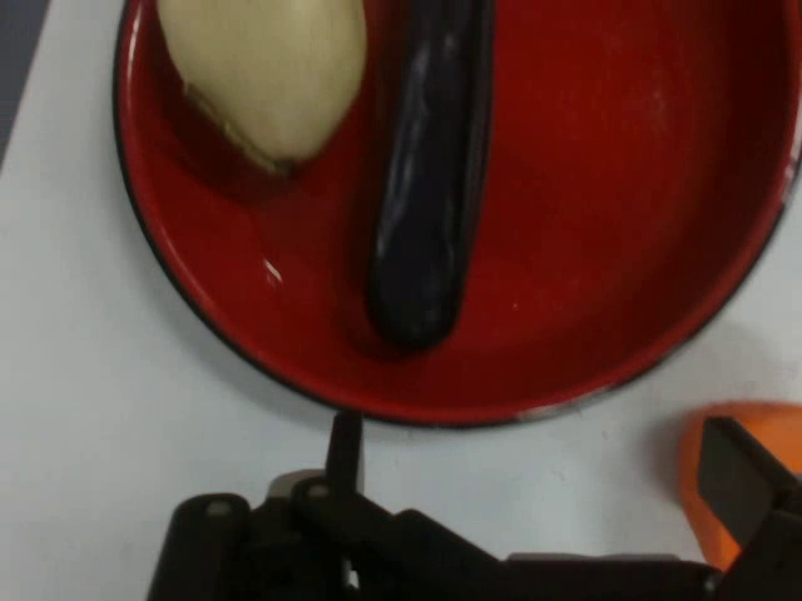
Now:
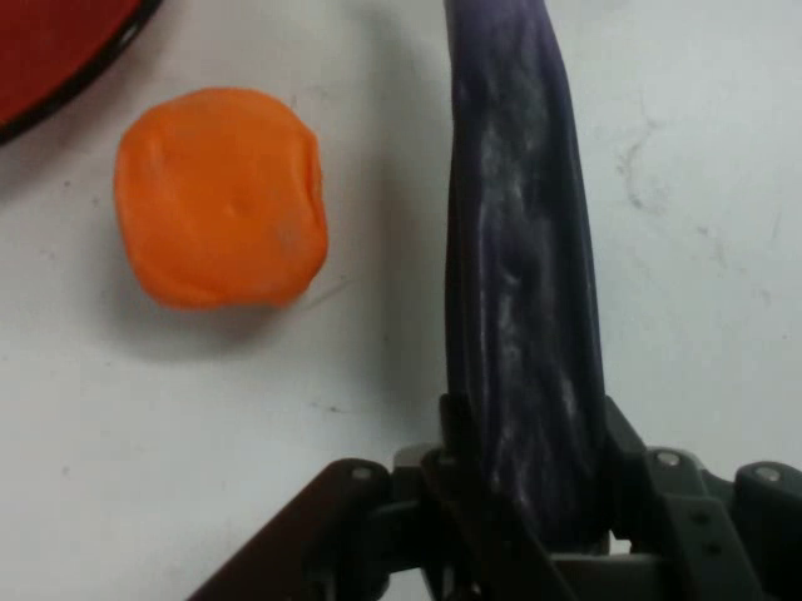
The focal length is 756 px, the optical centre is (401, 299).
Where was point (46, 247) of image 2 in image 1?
[579, 462]
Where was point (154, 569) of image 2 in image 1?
out of view
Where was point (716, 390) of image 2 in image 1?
out of view
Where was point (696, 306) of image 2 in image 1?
out of view
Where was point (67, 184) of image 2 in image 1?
[602, 411]
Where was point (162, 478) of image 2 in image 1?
out of view
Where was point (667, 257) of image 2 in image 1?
out of view
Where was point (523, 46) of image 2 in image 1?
out of view
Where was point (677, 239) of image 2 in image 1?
out of view
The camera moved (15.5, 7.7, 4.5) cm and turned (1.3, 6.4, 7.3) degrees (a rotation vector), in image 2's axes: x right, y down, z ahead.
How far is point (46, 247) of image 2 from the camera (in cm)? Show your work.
Match in image 1: (579, 462)
Lens distortion: small
Corrected for the turn = (579, 462) rotated by (-1.3, -6.4, -7.3) degrees = (513, 458)
Disparity in x = 513 - 46 = 467 px
Pixels from centre = 513 - 401 = 112 px
Depth = (focal length * move right - pixels from centre * move ahead) / disparity = (756 * 15.5 - 112 * 4.5) / 467 = (11718 - 504) / 467 = 11214 / 467 = 24.0 cm
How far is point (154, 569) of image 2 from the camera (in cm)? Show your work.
Match in image 1: out of view, so can't triangulate
Depth: about 24.0 cm
